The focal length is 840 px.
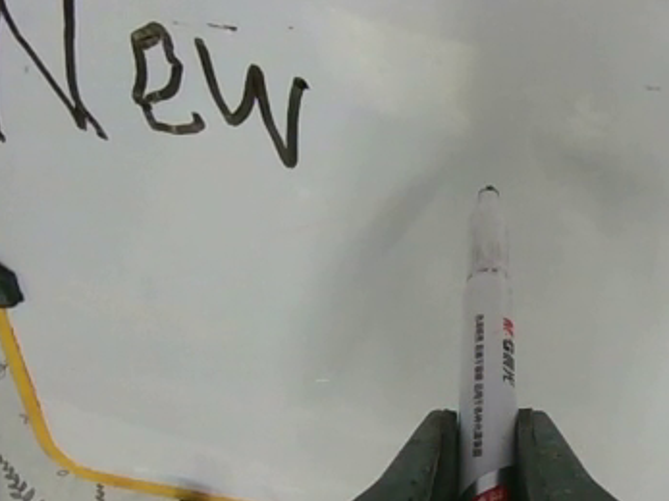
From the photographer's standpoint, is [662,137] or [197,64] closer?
[662,137]

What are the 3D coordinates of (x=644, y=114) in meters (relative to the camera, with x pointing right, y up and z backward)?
(0.072, 0.032, -0.187)

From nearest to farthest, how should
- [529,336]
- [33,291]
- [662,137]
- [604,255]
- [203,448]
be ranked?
[662,137]
[604,255]
[529,336]
[33,291]
[203,448]

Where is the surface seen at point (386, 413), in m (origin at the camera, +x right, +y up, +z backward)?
(0.017, -0.053, -0.270)

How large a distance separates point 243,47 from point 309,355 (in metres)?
0.098

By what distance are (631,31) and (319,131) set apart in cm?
8.4

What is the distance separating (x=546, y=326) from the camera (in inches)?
8.96

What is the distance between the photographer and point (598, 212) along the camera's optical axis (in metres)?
0.204

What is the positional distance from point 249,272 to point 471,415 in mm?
137

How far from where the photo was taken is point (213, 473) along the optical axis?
316 millimetres

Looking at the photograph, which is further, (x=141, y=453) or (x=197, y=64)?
(x=141, y=453)

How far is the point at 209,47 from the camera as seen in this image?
223 millimetres

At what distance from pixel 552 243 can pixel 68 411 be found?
0.192 metres

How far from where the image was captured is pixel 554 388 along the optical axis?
238 millimetres

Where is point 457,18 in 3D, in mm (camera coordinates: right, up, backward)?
(29, 53, -195)

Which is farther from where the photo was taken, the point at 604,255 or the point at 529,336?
the point at 529,336

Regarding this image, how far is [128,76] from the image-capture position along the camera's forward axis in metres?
0.236

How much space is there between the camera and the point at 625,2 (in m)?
0.178

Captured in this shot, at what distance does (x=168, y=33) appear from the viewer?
225 mm

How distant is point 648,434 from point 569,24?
12.2cm

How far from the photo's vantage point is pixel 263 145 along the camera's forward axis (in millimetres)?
233

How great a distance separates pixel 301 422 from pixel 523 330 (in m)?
0.092

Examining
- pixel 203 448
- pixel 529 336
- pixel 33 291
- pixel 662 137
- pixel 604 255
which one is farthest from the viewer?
pixel 203 448
